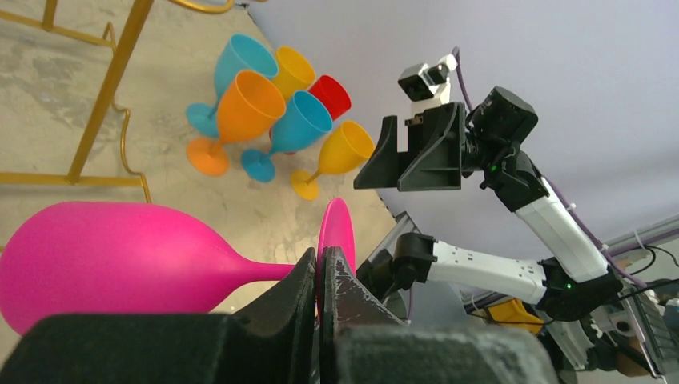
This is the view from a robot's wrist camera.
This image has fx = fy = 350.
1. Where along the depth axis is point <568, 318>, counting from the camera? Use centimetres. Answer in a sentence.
Along the camera's viewing axis, point <568, 318> is 56.8 cm out.
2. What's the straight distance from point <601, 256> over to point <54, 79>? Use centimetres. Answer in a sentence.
The direct distance between point <601, 256> and point <54, 79> works out to 82.9 cm.
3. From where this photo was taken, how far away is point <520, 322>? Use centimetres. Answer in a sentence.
Seen from the camera, point <520, 322> lies at a depth of 91.7 cm.
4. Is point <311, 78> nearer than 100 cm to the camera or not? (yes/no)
Yes
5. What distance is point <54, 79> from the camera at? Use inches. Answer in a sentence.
The z-distance from the camera to point <54, 79> is 18.1 in.
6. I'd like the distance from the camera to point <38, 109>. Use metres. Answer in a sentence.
From the viewpoint of this photo, point <38, 109> is 0.427 m away.
